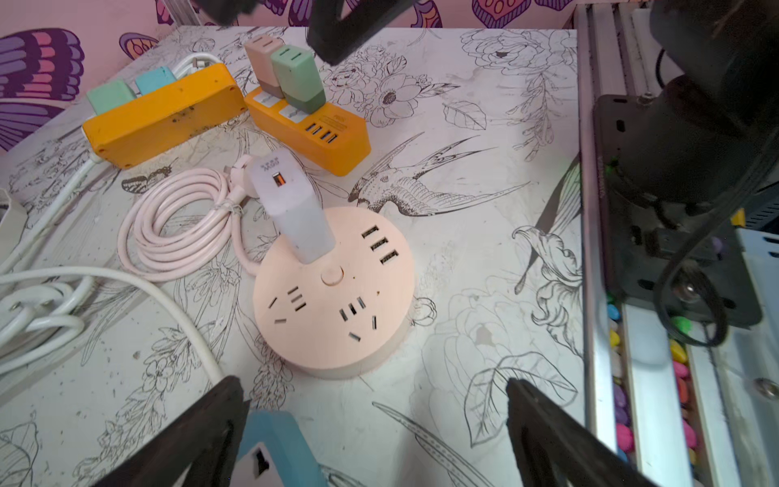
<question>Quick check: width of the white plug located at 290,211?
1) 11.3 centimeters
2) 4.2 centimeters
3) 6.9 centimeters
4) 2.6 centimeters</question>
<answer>4) 2.6 centimeters</answer>
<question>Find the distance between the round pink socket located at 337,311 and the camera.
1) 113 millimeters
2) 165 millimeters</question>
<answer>2) 165 millimeters</answer>
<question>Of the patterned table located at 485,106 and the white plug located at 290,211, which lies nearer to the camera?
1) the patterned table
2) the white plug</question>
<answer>2) the white plug</answer>
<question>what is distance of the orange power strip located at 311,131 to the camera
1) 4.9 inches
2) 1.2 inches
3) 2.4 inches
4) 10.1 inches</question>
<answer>4) 10.1 inches</answer>
